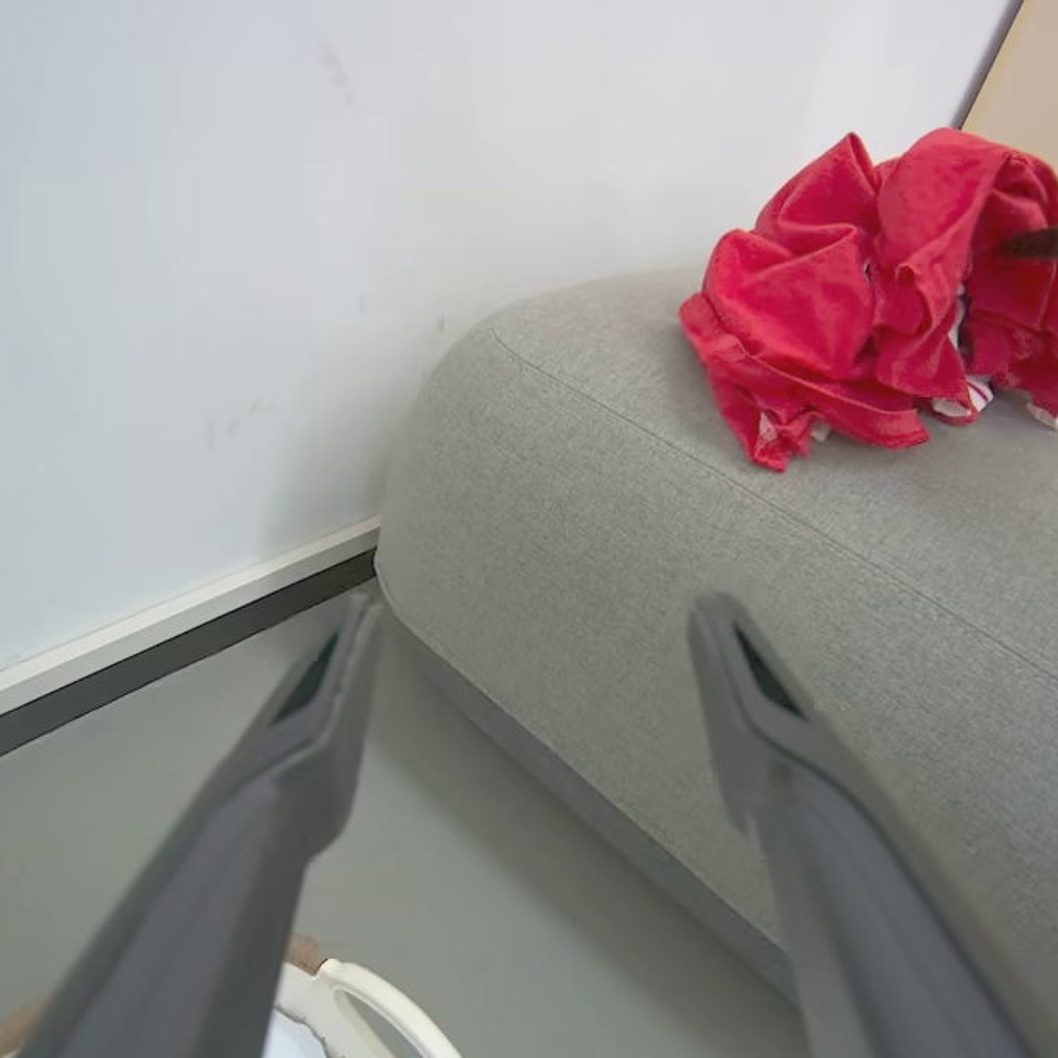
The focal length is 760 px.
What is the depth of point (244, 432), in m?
0.542
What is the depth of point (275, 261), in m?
0.484
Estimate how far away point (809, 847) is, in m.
0.071
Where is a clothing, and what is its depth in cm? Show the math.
Position in the image: (844, 289)
Edge pixels: (873, 163), (914, 443)
Span in pixels = √((914 - 873)² + (443 - 163)²) = 283 px
Real span ≈ 15.1 cm
Depth = focal length · real span / span in pixels = 760 · 15.1 / 283 = 40.6 cm
